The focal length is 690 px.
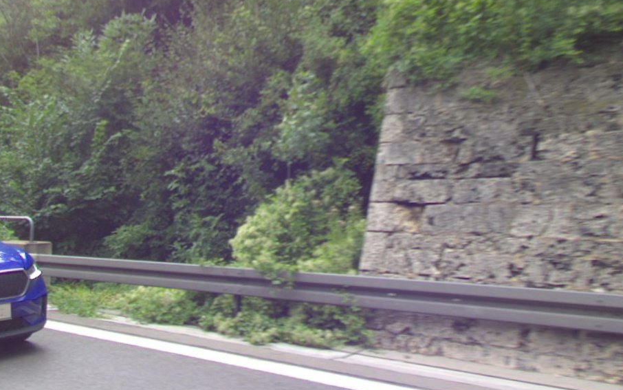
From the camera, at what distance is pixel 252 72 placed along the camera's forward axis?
523 inches

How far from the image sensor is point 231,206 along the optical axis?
1301cm

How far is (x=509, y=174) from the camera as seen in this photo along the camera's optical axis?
6841mm

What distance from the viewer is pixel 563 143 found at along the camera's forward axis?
21.7 ft

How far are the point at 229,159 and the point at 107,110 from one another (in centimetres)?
374

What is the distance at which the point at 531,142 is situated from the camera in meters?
6.84

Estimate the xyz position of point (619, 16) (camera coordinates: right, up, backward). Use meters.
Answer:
(2.82, 1.60, -6.61)

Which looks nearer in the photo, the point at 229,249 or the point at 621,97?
the point at 621,97

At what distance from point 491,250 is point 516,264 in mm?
277

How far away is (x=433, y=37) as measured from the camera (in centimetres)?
797

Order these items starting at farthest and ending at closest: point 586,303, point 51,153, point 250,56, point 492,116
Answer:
point 51,153 > point 250,56 > point 492,116 > point 586,303

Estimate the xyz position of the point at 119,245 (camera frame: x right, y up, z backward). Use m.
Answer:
(-3.94, -1.01, -13.78)

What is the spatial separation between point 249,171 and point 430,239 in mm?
5053

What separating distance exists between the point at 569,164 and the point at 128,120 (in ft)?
37.3

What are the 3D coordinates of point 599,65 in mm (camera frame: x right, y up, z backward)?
(2711, 1189, -6774)

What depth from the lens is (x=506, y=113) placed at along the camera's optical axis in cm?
708

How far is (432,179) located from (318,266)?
2.06 metres

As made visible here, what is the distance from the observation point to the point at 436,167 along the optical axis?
7292 millimetres

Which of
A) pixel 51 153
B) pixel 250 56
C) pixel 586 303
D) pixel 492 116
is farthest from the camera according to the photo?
pixel 51 153

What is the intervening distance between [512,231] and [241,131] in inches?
262

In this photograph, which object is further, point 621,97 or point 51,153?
point 51,153

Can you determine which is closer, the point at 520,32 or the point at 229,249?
the point at 520,32

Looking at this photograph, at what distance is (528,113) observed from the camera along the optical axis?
696 cm
